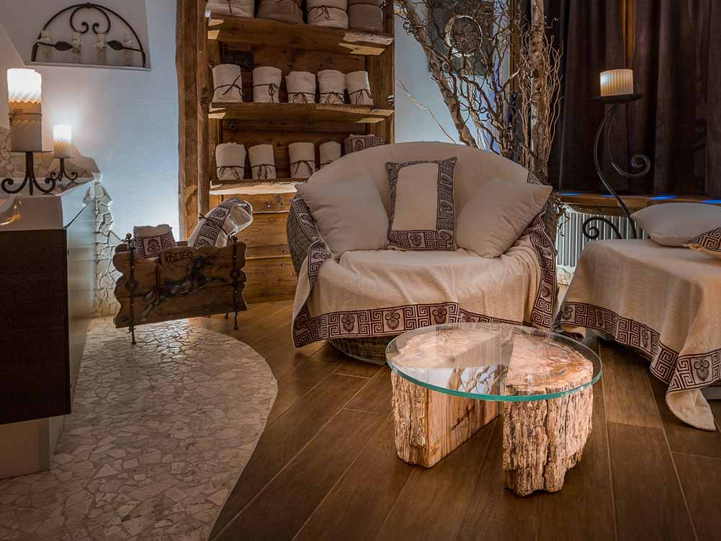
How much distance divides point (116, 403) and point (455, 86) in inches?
102

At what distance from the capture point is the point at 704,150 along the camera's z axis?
3.38 metres

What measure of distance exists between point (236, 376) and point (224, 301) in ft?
2.40

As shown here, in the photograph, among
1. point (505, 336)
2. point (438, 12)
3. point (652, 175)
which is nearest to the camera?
point (505, 336)

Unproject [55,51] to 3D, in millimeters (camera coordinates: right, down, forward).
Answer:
(-1650, -1186, 3585)

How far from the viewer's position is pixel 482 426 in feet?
6.57

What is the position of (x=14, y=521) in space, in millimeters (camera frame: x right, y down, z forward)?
(-795, 578, 1530)

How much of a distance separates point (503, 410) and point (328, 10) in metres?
2.95

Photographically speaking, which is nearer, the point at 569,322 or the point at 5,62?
the point at 569,322

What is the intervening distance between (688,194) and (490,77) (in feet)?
4.22

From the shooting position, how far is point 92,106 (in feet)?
12.0

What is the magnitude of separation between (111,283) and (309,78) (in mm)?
1666

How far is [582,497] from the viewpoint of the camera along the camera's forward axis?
156 centimetres

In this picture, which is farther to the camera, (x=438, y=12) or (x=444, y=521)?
(x=438, y=12)

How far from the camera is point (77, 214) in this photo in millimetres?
2118

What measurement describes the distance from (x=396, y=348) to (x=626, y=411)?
0.86m

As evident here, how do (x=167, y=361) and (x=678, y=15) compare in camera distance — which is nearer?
(x=167, y=361)

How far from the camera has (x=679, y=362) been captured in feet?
6.65

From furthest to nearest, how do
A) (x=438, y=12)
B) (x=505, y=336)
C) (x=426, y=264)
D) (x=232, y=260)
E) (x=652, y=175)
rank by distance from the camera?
(x=438, y=12)
(x=652, y=175)
(x=232, y=260)
(x=426, y=264)
(x=505, y=336)

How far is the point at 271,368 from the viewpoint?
8.75 feet

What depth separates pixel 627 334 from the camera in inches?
97.9

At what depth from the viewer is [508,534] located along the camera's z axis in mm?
1399

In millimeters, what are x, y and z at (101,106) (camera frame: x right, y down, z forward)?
(-1433, -913, 3668)
